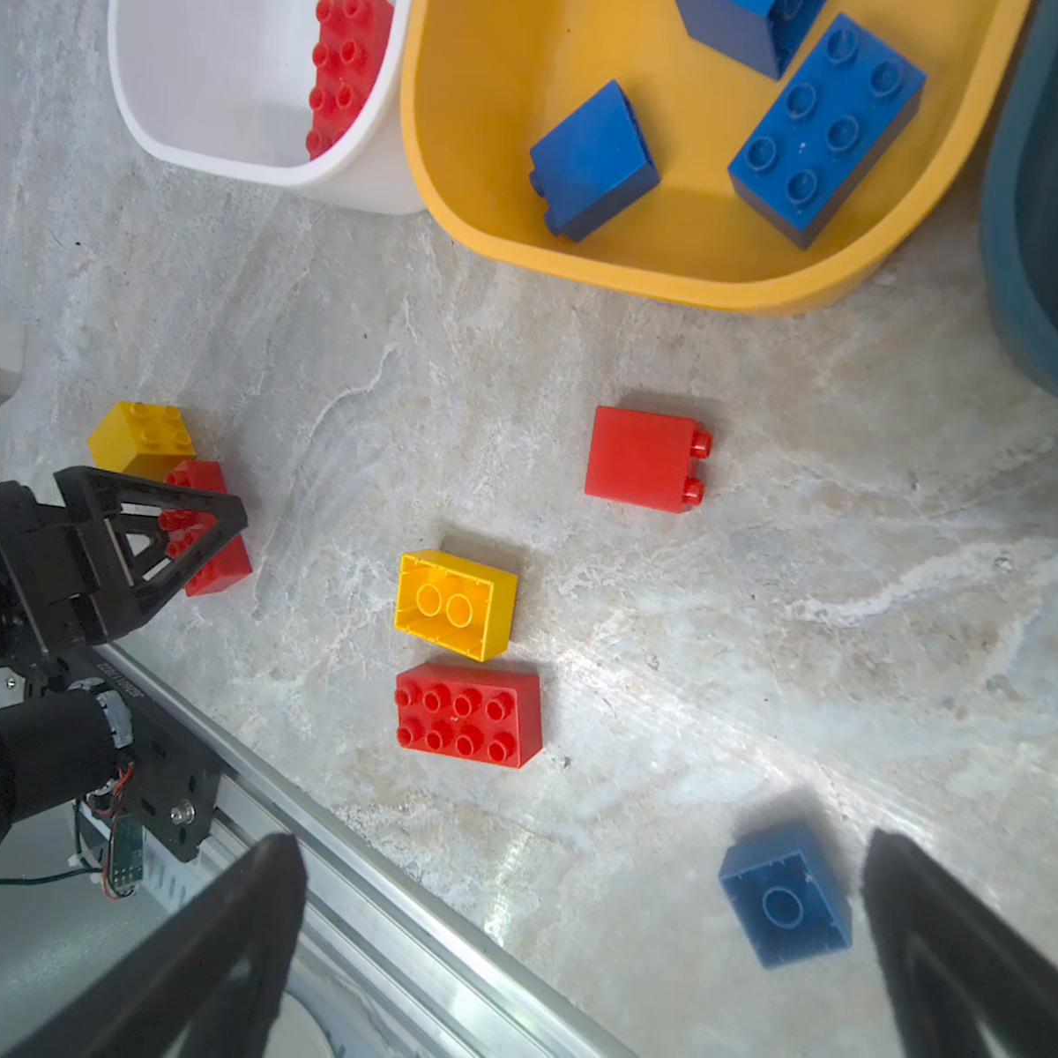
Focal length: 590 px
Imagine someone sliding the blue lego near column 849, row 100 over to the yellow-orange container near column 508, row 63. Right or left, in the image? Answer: left
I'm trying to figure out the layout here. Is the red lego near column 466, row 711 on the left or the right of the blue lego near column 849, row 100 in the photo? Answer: left
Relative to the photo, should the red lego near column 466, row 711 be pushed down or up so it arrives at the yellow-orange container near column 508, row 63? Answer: up
